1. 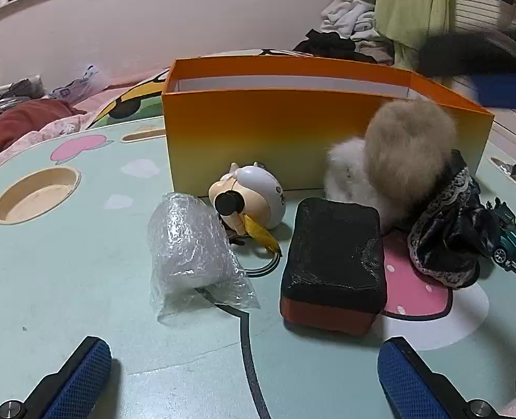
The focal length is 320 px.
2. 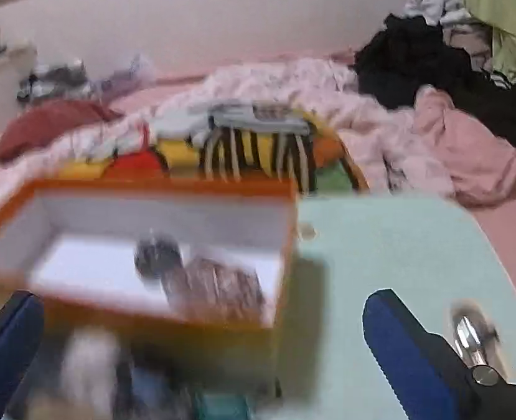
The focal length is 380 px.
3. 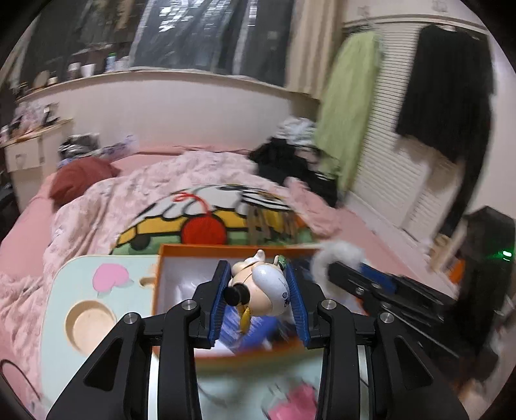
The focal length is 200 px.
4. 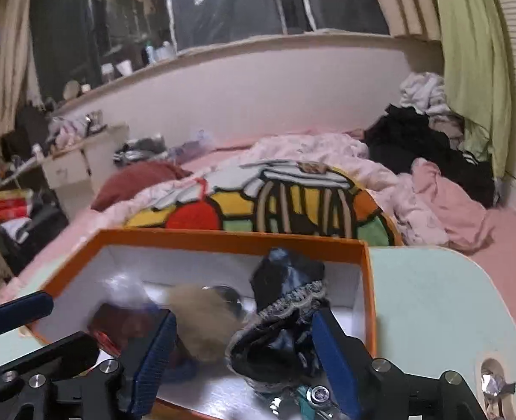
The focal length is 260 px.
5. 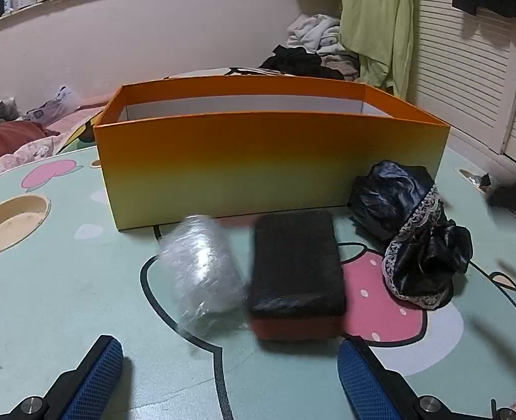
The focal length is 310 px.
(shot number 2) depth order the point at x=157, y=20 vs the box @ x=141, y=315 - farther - the point at x=157, y=20
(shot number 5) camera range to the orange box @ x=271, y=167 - 18.1 cm
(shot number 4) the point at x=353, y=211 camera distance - 27.4 cm
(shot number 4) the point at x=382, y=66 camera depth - 110.9 cm
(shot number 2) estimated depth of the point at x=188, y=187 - 28.6 cm
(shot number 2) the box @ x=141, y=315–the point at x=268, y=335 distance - 6.3 cm
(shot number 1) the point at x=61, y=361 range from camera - 10.2 cm
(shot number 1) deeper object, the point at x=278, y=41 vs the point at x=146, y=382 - the point at x=278, y=41
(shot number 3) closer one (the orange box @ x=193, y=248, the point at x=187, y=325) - the point at x=187, y=325
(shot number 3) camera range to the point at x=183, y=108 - 111.8 cm
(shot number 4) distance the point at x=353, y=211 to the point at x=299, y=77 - 118.8 cm
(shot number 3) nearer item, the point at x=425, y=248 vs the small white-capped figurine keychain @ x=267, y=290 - the small white-capped figurine keychain @ x=267, y=290
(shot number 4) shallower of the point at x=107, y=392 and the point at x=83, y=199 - the point at x=107, y=392
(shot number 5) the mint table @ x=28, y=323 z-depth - 11.5 cm
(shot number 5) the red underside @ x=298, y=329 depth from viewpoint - 11.4 cm
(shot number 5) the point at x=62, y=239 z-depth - 17.1 cm
